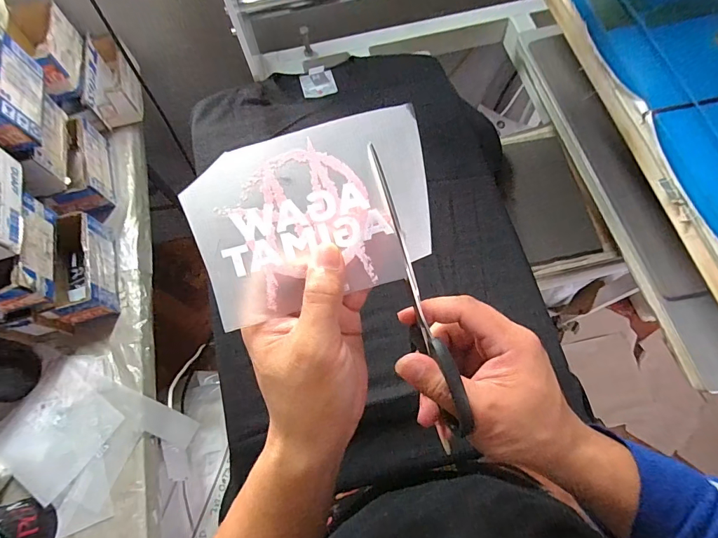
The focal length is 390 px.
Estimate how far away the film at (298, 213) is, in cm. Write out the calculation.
Edge pixels: (197, 247), (426, 180)
True span: about 14.3 cm
Span in pixels = sqrt((426 - 197)^2 + (247 - 180)^2) = 239 px
Depth = focal length * true span / span in pixels = 390 * 14.3 / 239 = 23.3 cm
